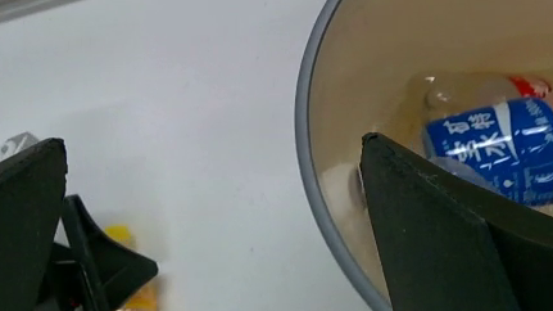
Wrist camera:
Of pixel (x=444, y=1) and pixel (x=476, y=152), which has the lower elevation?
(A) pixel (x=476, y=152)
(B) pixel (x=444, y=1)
A
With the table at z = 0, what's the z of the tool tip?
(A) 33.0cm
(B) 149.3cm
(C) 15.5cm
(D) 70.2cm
A
